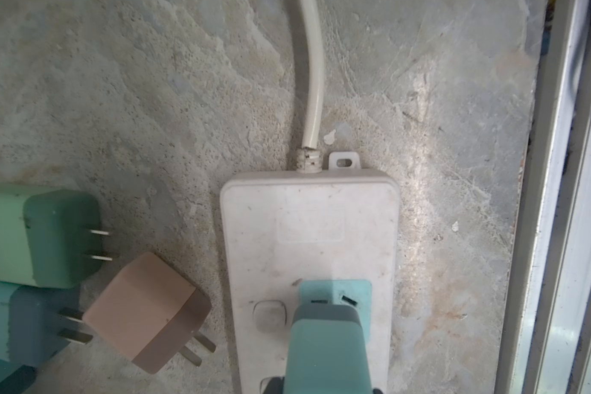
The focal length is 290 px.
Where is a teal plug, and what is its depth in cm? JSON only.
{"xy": [14, 323], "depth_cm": 14.0}
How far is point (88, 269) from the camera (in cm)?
14.9
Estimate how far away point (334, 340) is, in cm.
9.3
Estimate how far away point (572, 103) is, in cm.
14.1
